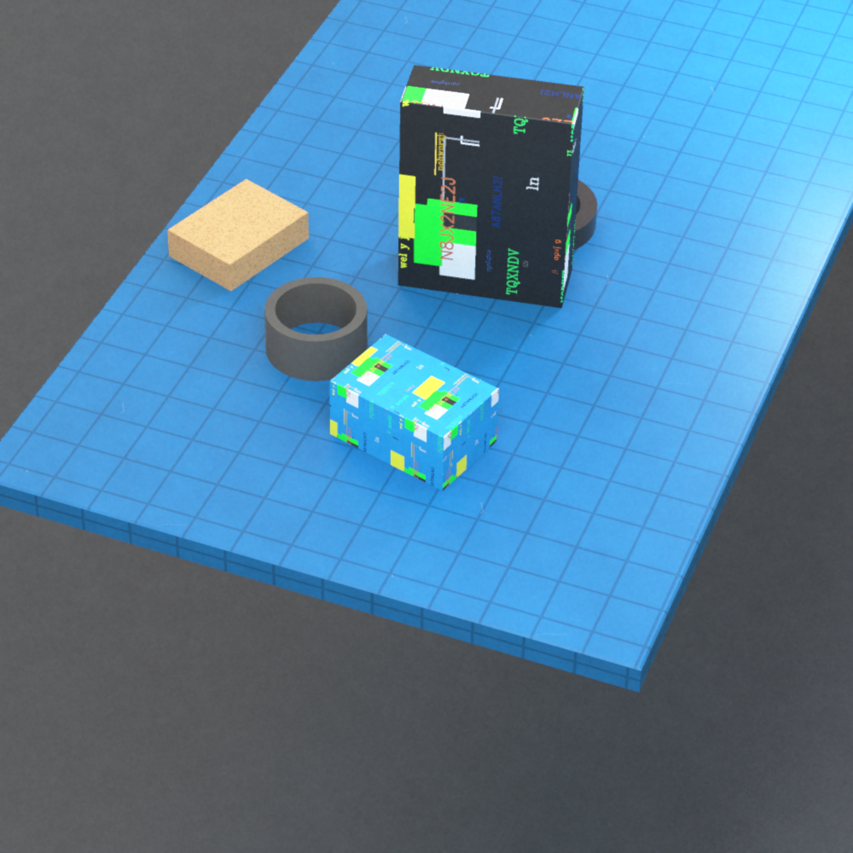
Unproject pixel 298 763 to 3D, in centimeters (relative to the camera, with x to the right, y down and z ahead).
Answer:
(-15.0, 39.7, 317.3)

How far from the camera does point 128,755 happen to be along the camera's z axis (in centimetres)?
317.9

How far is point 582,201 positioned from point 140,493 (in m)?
0.58

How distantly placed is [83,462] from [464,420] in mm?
346

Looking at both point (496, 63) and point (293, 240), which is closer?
point (293, 240)

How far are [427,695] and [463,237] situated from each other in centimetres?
86.1

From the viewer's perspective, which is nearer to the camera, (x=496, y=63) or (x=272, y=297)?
(x=272, y=297)

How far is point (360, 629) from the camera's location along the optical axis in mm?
3339

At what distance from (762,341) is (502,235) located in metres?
0.27

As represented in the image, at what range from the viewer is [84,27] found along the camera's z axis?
14.242 feet

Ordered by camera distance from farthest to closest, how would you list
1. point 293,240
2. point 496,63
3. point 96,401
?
point 496,63 > point 293,240 > point 96,401

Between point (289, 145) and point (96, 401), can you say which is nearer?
point (96, 401)

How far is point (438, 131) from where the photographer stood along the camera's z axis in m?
2.49

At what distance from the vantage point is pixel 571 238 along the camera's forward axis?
8.473ft

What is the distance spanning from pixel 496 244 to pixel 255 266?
24.1 cm

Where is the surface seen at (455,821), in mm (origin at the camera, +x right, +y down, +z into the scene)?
(34, 455, 3112)

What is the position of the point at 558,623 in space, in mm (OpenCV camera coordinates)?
(111, 166, 2278)

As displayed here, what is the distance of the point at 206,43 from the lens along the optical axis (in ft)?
14.14

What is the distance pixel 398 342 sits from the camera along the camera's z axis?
8.042ft

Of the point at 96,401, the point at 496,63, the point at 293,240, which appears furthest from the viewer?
the point at 496,63

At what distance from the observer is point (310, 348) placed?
2482mm

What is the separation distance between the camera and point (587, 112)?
284.3cm

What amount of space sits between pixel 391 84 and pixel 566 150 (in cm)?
45.0
